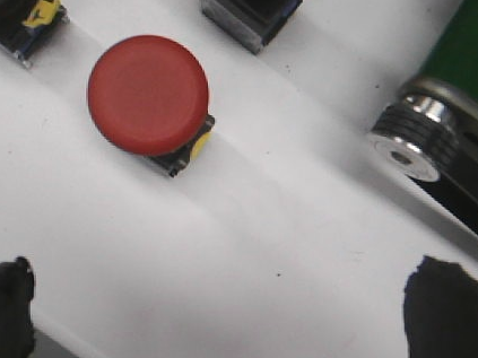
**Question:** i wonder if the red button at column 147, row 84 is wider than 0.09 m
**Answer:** no

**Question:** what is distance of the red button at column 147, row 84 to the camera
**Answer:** Close to 0.174 m.

